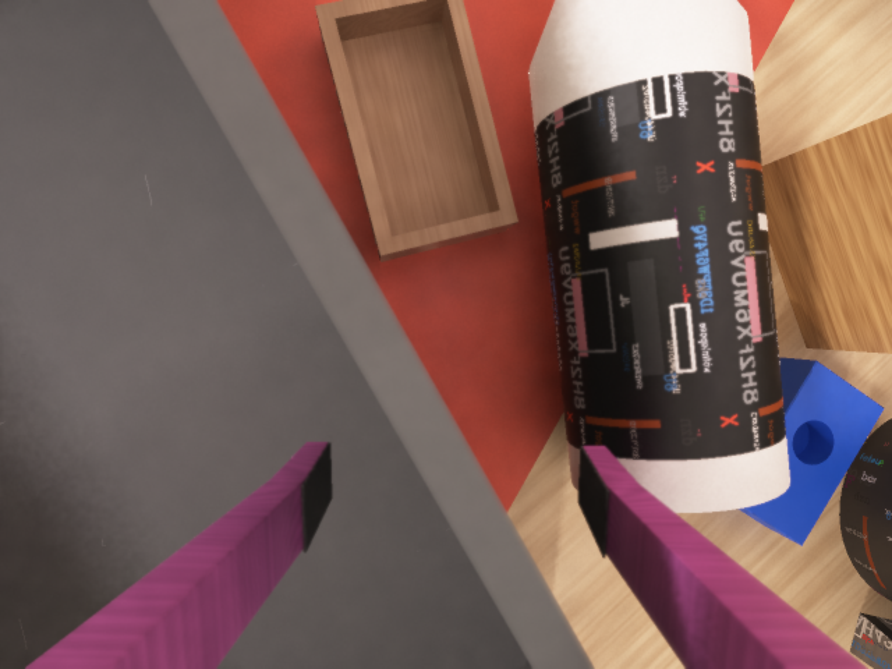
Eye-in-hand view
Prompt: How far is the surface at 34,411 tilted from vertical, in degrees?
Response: 90

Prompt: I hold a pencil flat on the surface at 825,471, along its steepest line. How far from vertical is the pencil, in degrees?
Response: 90

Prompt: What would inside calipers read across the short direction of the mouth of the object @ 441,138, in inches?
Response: 1.5

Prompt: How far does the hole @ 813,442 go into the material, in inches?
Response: 0.5

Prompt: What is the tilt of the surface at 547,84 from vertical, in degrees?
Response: 14

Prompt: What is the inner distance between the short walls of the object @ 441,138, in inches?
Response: 2.9

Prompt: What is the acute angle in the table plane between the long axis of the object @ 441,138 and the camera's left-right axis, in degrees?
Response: 75

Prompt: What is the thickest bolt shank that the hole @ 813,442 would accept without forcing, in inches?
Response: 0.7

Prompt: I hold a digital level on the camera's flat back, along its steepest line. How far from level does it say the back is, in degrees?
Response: 7

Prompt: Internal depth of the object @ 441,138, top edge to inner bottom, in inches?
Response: 0.6

